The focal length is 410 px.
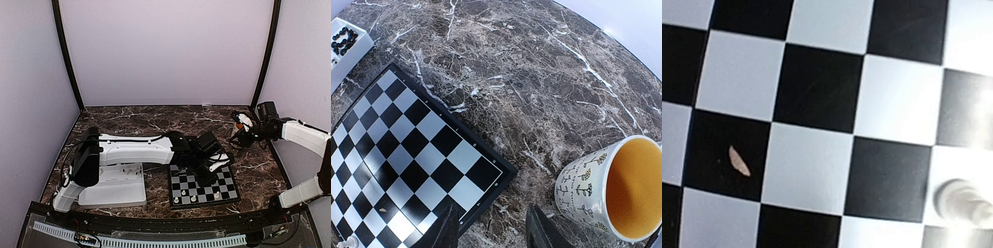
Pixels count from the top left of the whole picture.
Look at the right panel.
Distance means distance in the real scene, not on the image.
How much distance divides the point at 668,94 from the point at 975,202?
130mm

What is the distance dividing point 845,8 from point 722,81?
57 mm

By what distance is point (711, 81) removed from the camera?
6.21 inches

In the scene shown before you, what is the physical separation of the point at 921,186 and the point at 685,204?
0.093 metres

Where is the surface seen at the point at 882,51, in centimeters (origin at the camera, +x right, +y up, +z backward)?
(2.1, 2.8, -15.7)

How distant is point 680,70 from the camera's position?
0.158 metres

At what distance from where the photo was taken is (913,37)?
0.157 m

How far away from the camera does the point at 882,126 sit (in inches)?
6.16

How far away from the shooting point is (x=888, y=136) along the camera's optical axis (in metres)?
0.156

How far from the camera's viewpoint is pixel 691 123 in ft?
0.517

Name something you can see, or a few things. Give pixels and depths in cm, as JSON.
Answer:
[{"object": "small tan fleck", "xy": [739, 160], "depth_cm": 15.6}]

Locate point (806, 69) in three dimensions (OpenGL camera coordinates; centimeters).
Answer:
(-0.8, 2.1, -15.7)

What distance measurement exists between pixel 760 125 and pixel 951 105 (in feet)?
0.246

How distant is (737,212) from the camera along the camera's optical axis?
0.156 meters

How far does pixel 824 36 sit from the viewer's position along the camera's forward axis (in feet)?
0.518
